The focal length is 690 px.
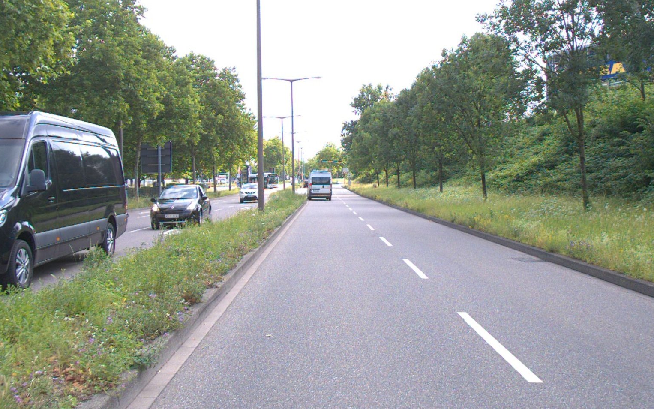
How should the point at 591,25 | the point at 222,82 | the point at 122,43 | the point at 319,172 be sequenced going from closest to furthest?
1. the point at 591,25
2. the point at 122,43
3. the point at 319,172
4. the point at 222,82

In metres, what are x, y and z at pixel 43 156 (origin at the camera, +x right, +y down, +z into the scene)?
(-5.06, -0.81, 12.41)

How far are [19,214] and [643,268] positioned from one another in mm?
9611

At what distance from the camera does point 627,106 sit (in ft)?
109

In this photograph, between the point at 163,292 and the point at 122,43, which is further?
the point at 122,43

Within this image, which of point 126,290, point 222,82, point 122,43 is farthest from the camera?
point 222,82

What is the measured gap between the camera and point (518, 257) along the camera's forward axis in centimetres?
1496

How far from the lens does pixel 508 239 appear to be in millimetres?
17732

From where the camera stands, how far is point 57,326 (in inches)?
217

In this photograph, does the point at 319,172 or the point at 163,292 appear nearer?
the point at 163,292

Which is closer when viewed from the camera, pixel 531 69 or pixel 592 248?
pixel 592 248

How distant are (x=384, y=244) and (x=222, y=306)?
937 centimetres

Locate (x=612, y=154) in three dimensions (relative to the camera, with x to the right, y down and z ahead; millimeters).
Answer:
(13518, -2259, 32432)

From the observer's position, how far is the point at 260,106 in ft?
88.2

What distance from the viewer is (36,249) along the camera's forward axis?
34.2 ft

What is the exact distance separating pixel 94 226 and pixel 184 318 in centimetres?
641

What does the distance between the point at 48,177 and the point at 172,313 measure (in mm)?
6431

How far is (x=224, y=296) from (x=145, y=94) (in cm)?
3130

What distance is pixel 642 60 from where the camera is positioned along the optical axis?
26327 millimetres

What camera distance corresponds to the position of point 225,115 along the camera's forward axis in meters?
76.3

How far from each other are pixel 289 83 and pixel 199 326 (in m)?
55.0

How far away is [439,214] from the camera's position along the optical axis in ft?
96.9

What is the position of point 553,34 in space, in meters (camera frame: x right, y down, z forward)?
(7.48, -5.34, 22.59)
